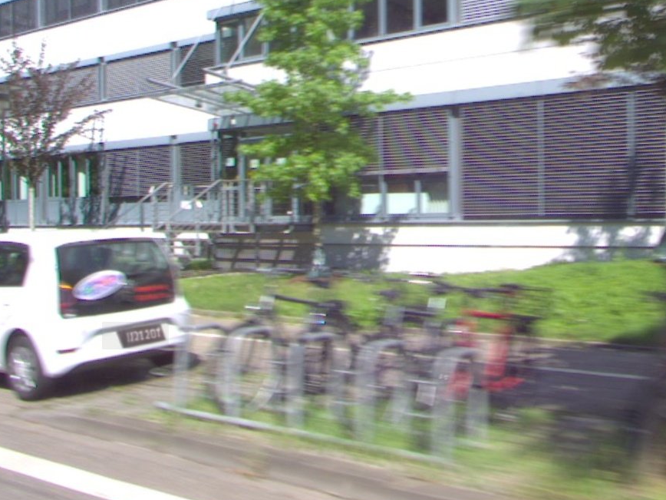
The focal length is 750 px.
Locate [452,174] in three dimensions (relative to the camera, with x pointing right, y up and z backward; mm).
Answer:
(2788, 1672, -17234)

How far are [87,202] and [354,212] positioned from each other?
47.9ft

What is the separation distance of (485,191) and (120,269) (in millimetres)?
9672

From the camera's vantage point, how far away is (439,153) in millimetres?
17823

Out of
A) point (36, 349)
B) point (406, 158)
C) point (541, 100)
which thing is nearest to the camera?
point (36, 349)

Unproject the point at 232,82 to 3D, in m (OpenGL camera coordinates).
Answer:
(-2.28, 3.78, -18.12)

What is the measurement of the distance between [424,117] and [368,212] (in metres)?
2.74

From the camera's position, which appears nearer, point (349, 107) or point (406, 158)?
point (349, 107)

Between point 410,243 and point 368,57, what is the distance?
4.69m

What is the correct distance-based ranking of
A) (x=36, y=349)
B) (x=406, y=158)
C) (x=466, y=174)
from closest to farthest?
1. (x=36, y=349)
2. (x=466, y=174)
3. (x=406, y=158)

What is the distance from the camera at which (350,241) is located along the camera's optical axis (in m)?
19.3

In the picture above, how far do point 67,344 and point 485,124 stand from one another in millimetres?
11611

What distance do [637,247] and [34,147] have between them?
1996 cm

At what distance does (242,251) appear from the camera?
21936mm

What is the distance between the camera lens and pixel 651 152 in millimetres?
14363

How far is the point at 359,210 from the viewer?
19533 mm

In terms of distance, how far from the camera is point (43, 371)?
7.23m

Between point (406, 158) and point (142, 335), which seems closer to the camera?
point (142, 335)

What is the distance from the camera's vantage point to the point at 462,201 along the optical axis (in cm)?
1710

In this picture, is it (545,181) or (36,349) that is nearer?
(36,349)

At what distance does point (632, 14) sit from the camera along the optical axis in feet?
12.8

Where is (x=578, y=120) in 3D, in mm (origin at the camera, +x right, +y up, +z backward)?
(5173, 2632, -15187)

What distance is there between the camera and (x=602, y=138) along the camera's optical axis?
14.8m
